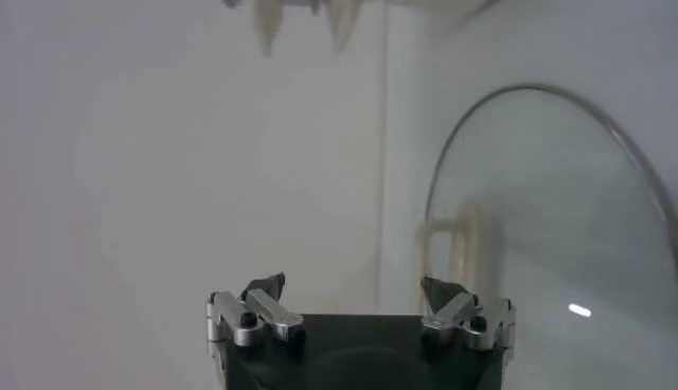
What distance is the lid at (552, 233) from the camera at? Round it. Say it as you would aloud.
Twenty-two centimetres.
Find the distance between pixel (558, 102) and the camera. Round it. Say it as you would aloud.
Twenty-one centimetres.
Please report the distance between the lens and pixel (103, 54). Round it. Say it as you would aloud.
Fifty-three centimetres.
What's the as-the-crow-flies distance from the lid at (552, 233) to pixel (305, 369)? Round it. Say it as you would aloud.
Eighteen centimetres.
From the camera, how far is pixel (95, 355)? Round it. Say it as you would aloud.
Sixty centimetres.
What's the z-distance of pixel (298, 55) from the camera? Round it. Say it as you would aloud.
Fifty-eight centimetres.
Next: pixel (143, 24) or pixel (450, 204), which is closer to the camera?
Pixel (450, 204).
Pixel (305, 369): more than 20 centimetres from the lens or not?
No.
